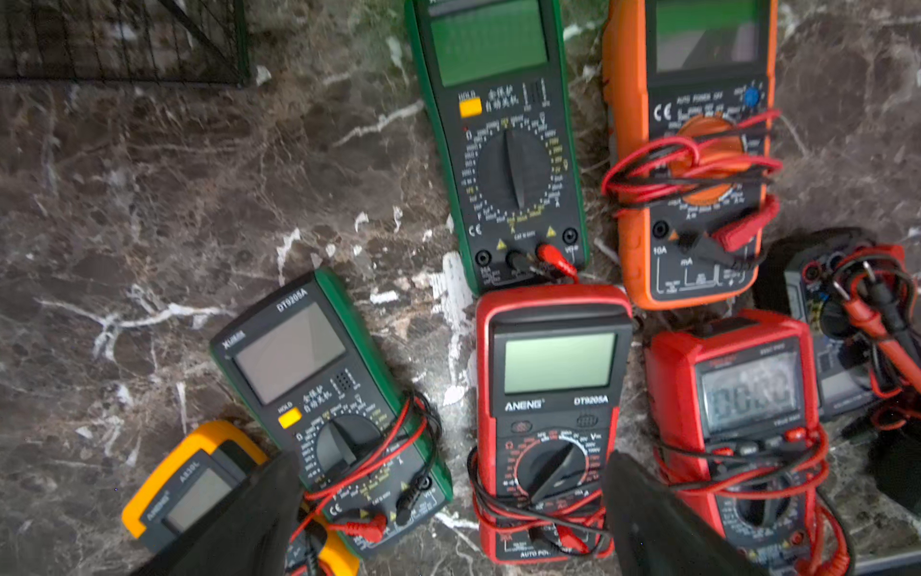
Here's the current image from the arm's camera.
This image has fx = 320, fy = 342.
Lateral shift needed to align the end effector with the yellow multimeter at pixel (190, 488)?
(A) 16.2 cm right (B) 16.2 cm left
B
Along the tool's pointing axis, how far past the tip is the yellow multimeter at pixel (190, 488)?
(A) 3.0 cm (B) 6.4 cm
B
